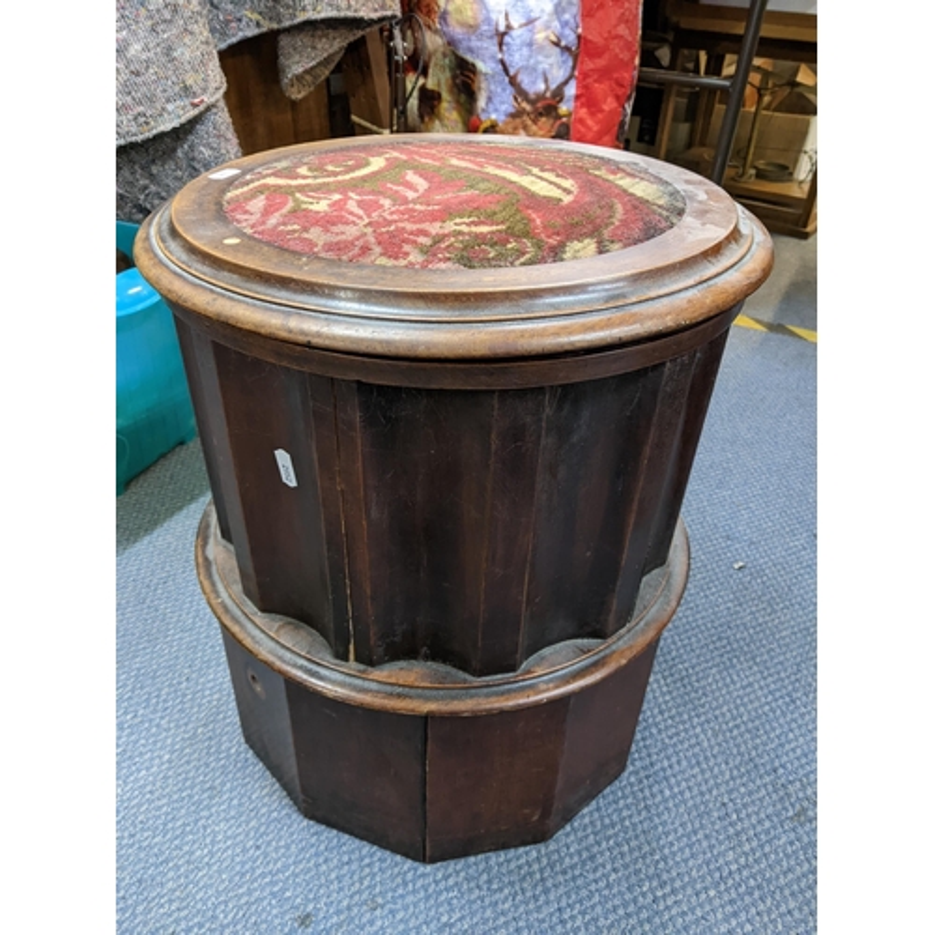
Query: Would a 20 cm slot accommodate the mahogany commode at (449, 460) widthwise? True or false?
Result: False.
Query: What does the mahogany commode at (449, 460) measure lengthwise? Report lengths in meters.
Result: 0.496 m.
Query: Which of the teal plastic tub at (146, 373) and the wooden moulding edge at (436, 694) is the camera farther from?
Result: The teal plastic tub.
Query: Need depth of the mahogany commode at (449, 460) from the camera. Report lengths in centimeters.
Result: 70.0 cm.
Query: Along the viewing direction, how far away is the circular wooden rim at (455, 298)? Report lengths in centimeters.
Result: 64.9 cm.
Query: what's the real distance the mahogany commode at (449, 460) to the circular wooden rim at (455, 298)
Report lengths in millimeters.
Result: 109 mm.
